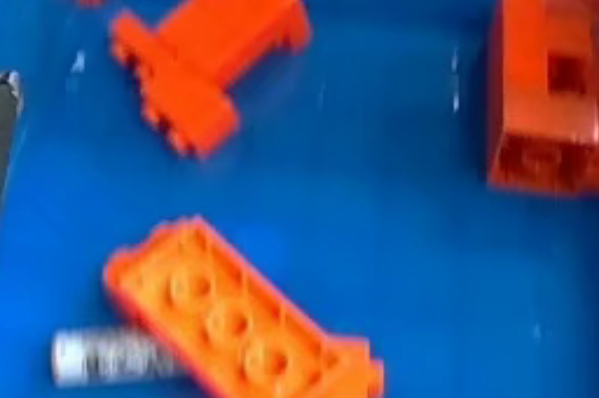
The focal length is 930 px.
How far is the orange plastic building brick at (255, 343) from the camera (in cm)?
22.9
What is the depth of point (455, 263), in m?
0.272
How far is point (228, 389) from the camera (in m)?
0.224
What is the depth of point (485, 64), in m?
0.326
